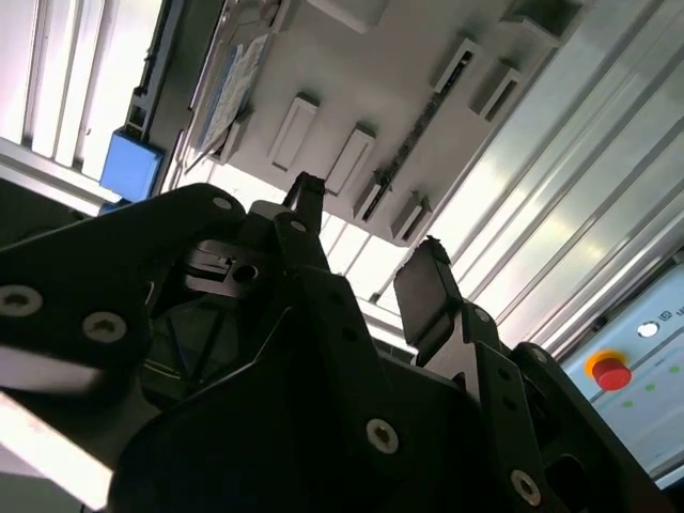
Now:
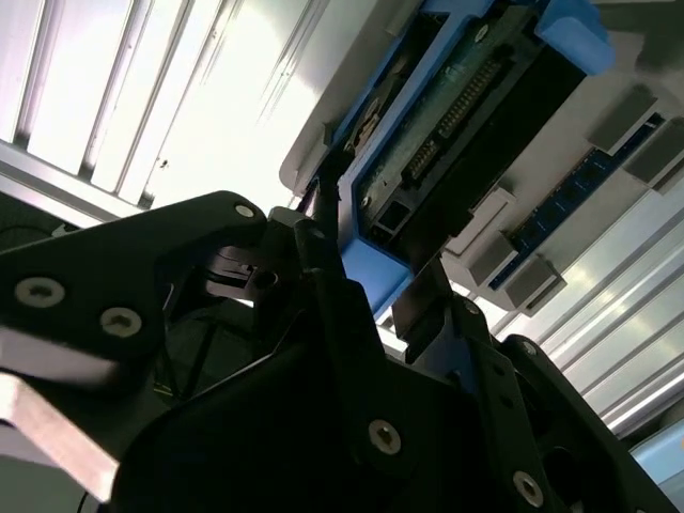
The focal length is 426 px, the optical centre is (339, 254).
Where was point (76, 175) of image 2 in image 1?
[19, 145]
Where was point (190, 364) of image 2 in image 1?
[199, 351]
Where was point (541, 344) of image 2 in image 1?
hidden
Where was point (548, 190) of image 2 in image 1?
[406, 131]
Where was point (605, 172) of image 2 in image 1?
[436, 107]
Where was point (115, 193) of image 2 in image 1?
[53, 159]
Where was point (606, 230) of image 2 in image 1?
[473, 166]
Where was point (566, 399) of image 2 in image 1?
on the gripper
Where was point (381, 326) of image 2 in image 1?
hidden
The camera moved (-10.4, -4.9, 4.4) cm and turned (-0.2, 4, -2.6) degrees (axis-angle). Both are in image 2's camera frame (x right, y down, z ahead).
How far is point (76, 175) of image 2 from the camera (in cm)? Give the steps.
Match in image 1: (19, 145)
Lens distortion: small
Without the rotation = (19, 145) rotated by (0.2, -4, 2.6) degrees = (-25, 121)
Disparity in x = -25 - 76 = -101 px
Pixels from centre = -25 - 339 = -364 px
Depth = (focal length * move right - pixels from centre * move ahead) / disparity = (426 * (-10.4) - (-364) * 4.4) / (-101) = (-4430.4 - (-1601.6)) / (-101) = -2828.8 / (-101) = 28.0 cm
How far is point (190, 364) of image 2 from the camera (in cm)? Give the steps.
Match in image 1: (199, 351)
Lens distortion: small
Without the rotation = (199, 351) rotated by (0.2, -4, 2.6) degrees = (161, 345)
Disparity in x = 161 - 190 = -29 px
Pixels from centre = 161 - 339 = -178 px
Depth = (focal length * move right - pixels from centre * move ahead) / disparity = (426 * (-10.4) - (-178) * 4.4) / (-29) = (-4430.4 - (-783.2)) / (-29) = -3647.2 / (-29) = 125.8 cm
